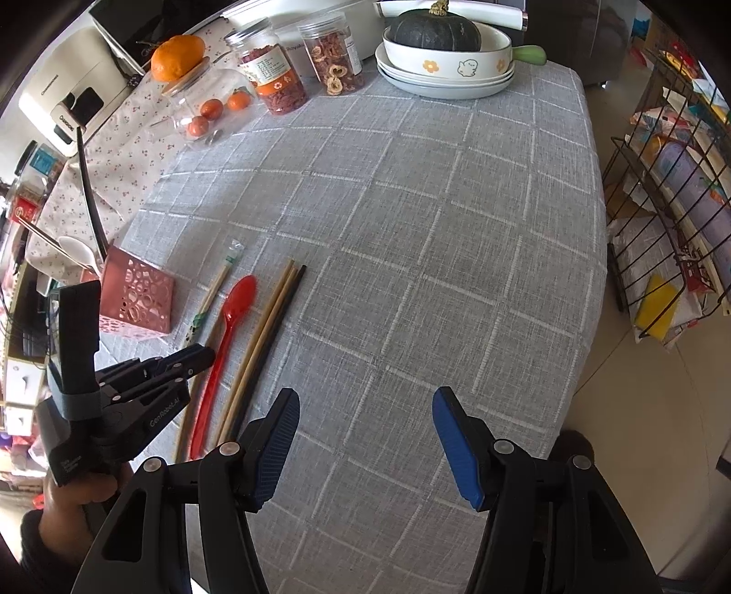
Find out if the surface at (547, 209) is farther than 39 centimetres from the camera no
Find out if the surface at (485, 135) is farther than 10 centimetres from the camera yes
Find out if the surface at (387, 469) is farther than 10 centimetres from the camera yes
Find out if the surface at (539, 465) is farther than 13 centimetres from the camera no
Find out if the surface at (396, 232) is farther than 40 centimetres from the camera no
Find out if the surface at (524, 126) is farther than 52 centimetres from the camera no
